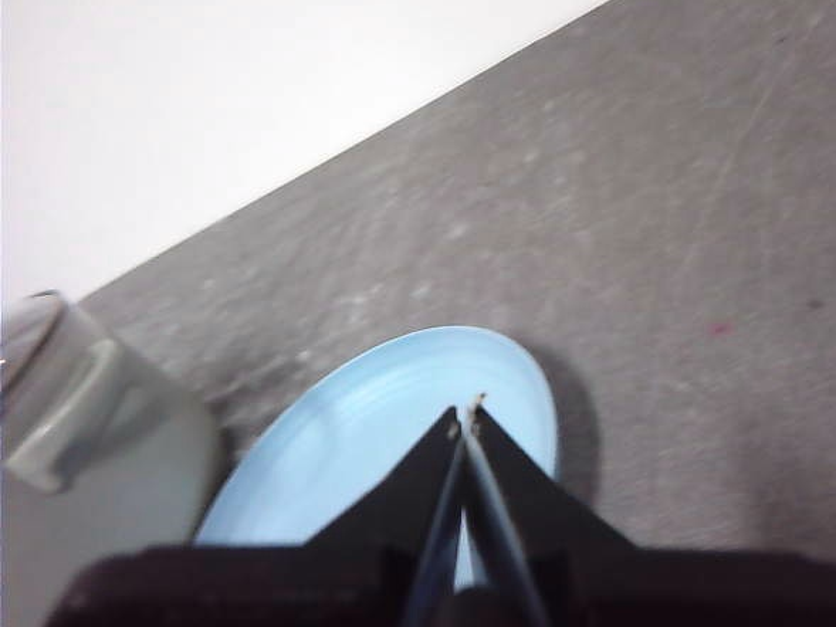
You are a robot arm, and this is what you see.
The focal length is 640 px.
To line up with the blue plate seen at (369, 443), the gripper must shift left.
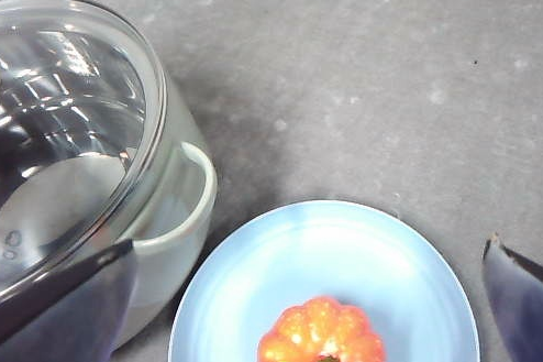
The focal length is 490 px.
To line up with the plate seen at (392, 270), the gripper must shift right.
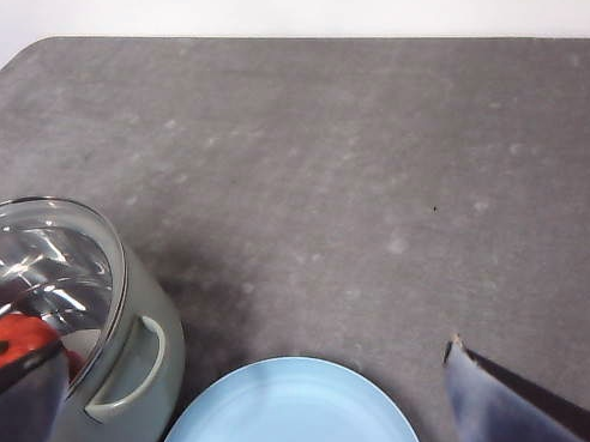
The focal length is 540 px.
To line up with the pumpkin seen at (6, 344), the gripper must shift left.
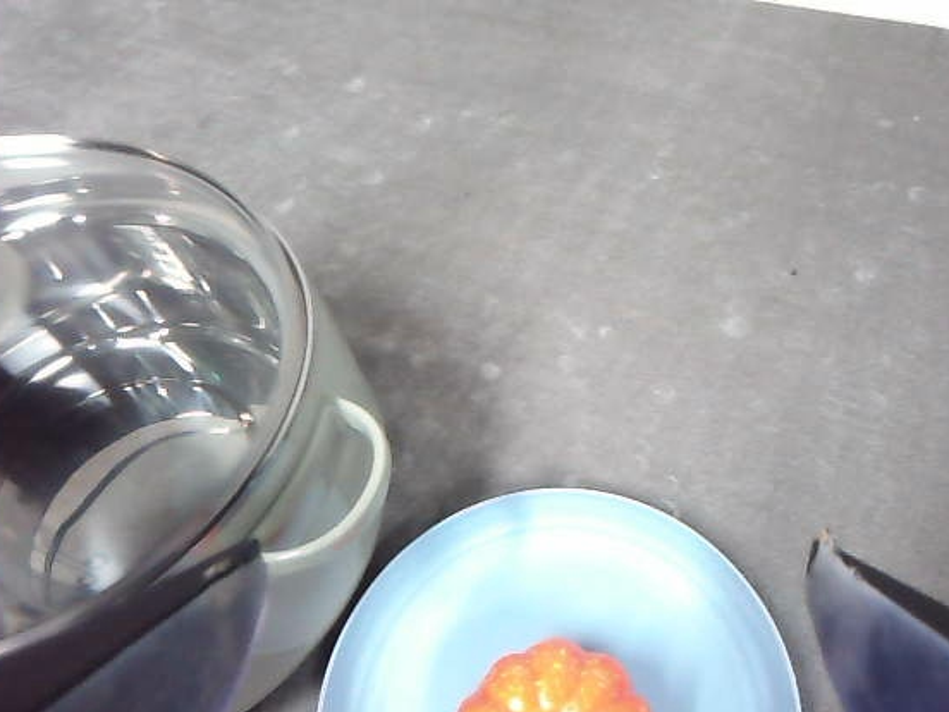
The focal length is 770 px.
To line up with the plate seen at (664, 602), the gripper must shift right.
